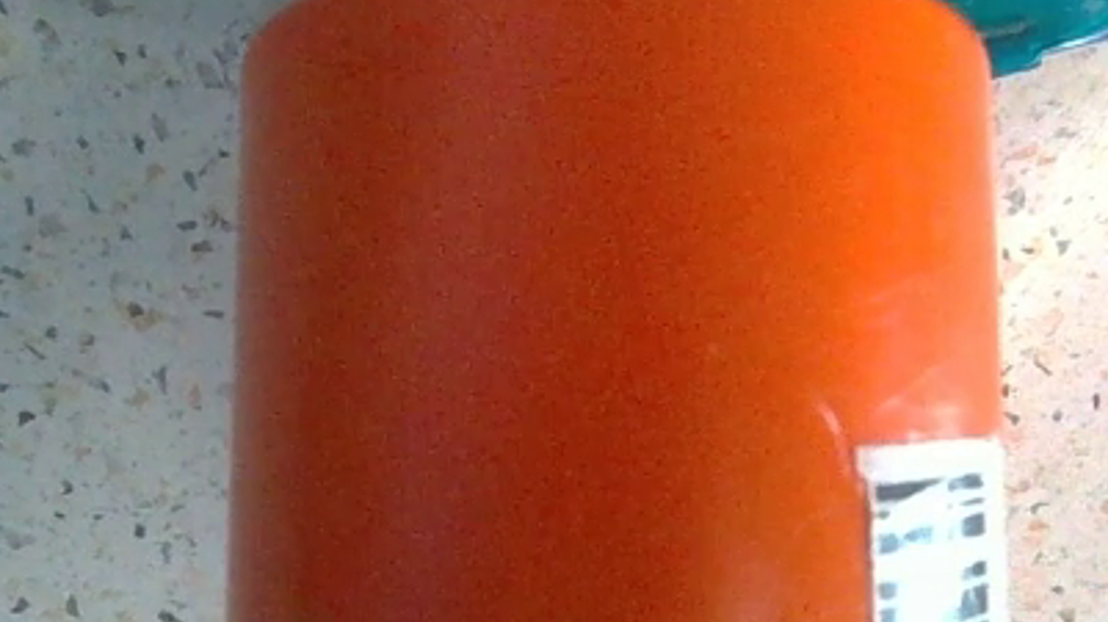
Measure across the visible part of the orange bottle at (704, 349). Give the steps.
Physical span ≈ 4.5 cm
Edge pixels: (239, 349), (996, 349)
Apparent span = 996 - 239 = 757 px
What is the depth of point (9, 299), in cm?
13.7
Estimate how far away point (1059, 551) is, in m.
0.146
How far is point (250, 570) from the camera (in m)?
0.061
